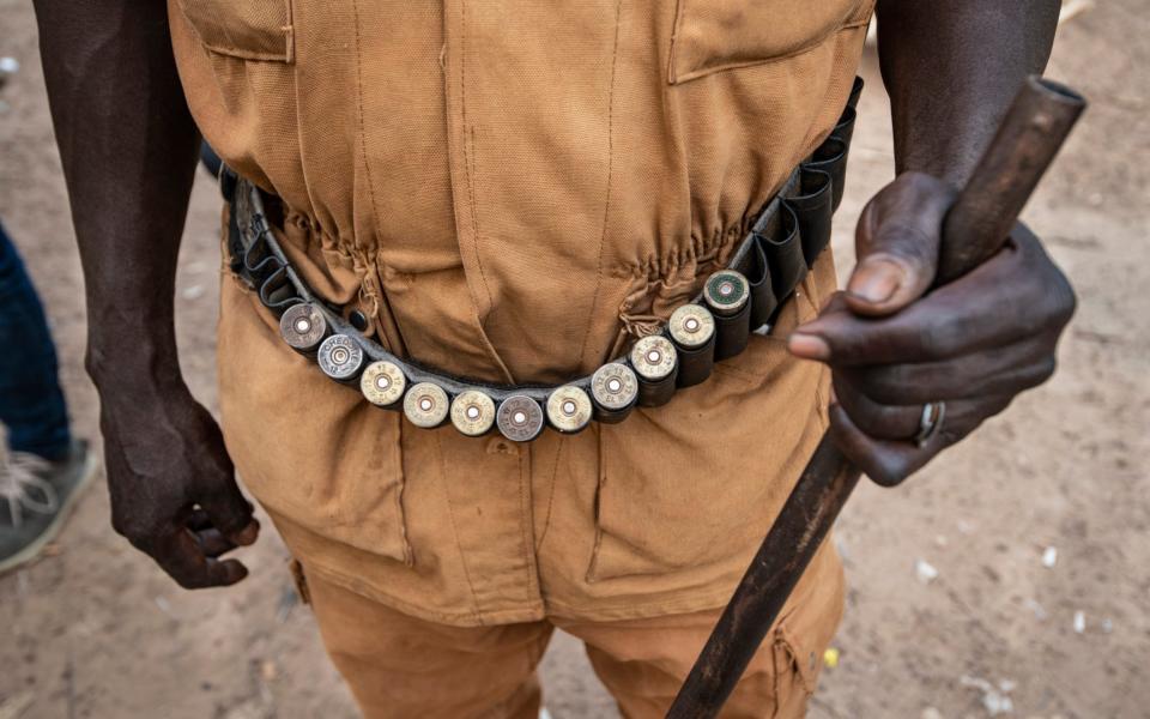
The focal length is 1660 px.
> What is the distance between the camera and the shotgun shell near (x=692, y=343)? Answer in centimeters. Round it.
81 centimeters
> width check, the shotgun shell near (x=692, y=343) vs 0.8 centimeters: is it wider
yes
